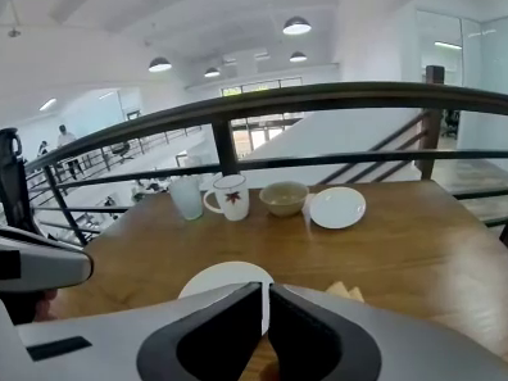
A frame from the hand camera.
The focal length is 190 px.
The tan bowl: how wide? From the image, the width of the tan bowl is estimated at 106 mm.
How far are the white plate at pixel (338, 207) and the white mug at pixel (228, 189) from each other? The distance separating the white plate at pixel (338, 207) and the white mug at pixel (228, 189) is roughly 255 mm.
